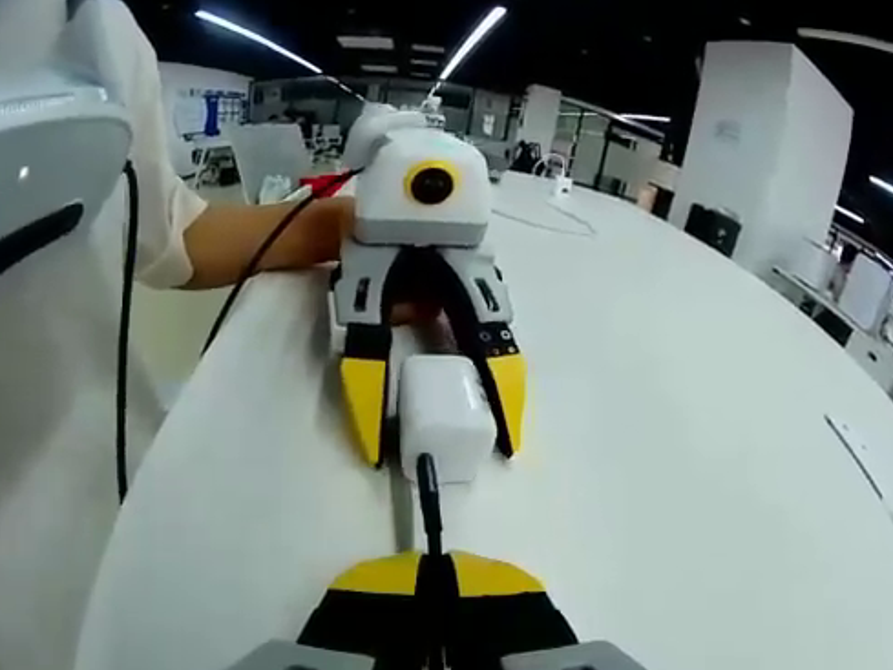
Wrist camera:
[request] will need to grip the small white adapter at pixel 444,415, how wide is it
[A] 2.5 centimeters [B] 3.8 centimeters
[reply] [B] 3.8 centimeters
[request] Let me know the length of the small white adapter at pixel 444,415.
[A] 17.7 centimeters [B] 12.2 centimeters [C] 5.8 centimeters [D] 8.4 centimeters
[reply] [C] 5.8 centimeters
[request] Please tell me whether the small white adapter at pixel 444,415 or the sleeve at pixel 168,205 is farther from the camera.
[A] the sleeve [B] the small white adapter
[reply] [A] the sleeve
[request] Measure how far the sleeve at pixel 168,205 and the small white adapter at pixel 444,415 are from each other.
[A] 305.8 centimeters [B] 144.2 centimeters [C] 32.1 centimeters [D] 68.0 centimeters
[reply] [C] 32.1 centimeters
